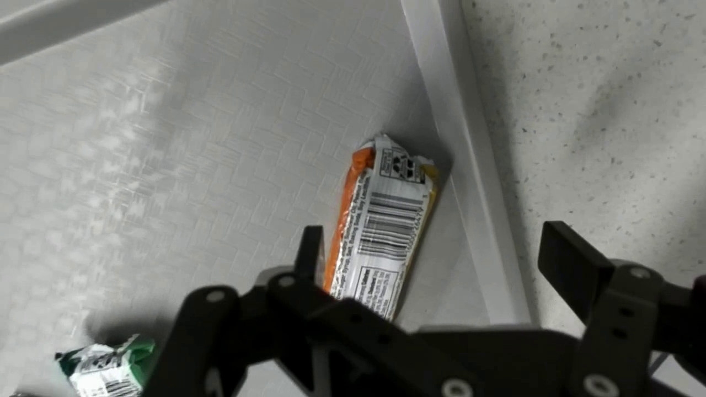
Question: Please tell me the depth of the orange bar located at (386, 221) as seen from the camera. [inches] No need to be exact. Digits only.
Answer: 7

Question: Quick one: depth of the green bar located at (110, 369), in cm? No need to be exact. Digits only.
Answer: 21

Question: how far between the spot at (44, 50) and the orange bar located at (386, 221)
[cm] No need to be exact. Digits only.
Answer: 17

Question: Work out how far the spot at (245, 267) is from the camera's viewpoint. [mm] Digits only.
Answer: 221

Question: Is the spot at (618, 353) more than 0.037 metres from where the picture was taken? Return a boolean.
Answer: true

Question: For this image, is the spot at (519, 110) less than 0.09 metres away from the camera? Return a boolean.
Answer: false

